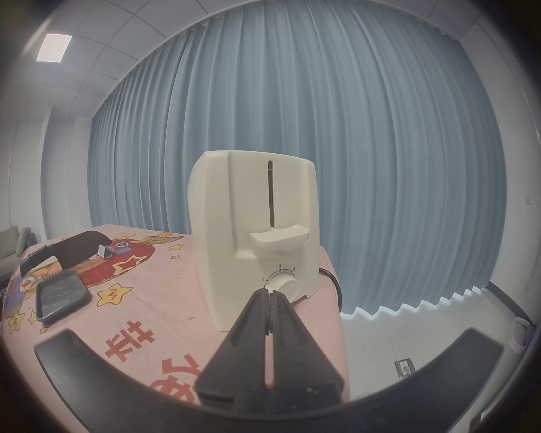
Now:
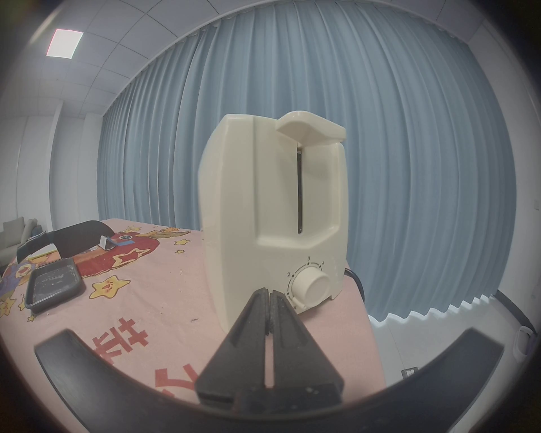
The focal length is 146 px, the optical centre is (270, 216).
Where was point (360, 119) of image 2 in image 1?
[347, 119]
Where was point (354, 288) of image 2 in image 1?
[330, 287]
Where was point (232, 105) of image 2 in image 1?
[221, 106]
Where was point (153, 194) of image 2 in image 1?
[145, 197]
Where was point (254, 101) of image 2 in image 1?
[243, 102]
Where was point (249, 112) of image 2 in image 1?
[237, 114]
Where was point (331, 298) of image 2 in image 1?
[307, 296]
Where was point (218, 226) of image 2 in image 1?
[205, 246]
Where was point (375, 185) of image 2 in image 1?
[362, 183]
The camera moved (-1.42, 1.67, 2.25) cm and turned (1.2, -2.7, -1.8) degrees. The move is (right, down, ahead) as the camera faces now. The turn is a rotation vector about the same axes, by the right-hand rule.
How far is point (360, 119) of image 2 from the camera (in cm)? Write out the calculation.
Same point in image 1: (347, 119)
Lens distortion: too large to triangulate
Depth by eye ≈ 59.9 cm
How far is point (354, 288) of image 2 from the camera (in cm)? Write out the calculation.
Same point in image 1: (330, 287)
Lens distortion: too large to triangulate
Depth by eye ≈ 14.8 cm
